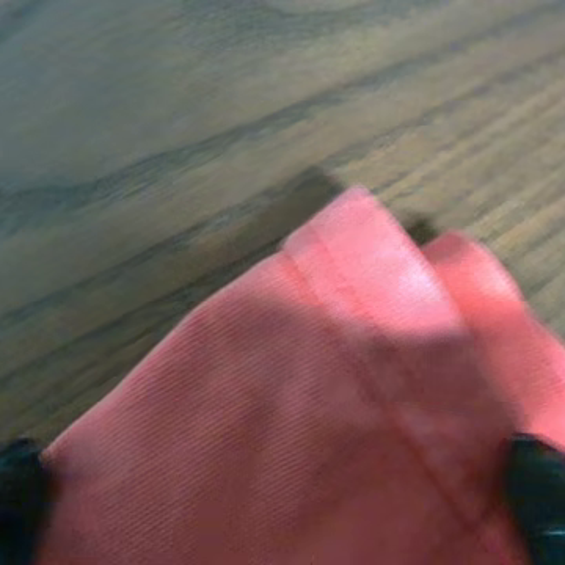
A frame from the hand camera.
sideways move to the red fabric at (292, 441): right 0.4 centimetres
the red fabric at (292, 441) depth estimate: 9.5 centimetres
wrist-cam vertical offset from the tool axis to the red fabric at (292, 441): up 0.4 centimetres
